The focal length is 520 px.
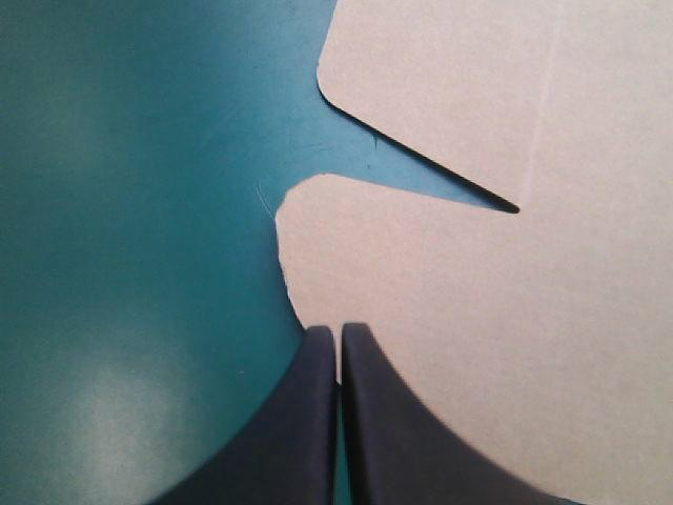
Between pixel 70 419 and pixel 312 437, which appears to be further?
pixel 70 419

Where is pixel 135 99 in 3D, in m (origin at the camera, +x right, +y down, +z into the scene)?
(-0.084, -0.054, 0.223)

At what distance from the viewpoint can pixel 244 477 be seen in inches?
2.51

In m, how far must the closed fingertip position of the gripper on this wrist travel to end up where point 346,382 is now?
0.02

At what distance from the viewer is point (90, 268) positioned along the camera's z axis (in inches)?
8.17

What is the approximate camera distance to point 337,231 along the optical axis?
8.26 inches

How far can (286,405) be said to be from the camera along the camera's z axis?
3.26 inches

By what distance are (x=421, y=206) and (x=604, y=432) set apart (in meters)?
0.11

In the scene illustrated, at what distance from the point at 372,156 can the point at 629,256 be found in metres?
0.11

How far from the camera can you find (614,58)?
0.23 metres

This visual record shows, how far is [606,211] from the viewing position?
0.21 metres

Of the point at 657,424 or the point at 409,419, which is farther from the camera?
the point at 657,424

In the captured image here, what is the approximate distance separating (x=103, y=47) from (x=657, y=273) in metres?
0.25

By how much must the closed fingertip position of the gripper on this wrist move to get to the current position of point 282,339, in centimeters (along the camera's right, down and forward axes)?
(-2.1, 1.2, 8.1)

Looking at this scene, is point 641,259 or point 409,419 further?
point 641,259

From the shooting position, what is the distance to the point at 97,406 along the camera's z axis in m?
0.20

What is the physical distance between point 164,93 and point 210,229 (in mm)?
64

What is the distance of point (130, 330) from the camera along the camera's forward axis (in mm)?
202

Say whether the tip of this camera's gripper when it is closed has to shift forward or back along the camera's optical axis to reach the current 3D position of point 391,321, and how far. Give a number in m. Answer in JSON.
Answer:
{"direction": "forward", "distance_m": 0.081}

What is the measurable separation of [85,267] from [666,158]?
0.787 ft

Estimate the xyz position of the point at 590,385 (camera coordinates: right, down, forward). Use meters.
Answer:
(0.097, 0.060, 0.197)

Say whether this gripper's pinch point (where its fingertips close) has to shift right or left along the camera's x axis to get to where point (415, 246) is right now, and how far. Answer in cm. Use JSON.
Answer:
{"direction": "right", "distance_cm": 3.2}

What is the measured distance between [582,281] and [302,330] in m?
0.11

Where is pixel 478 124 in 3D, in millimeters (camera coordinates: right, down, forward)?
(62, -43, 221)

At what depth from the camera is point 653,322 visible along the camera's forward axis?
20.3 centimetres
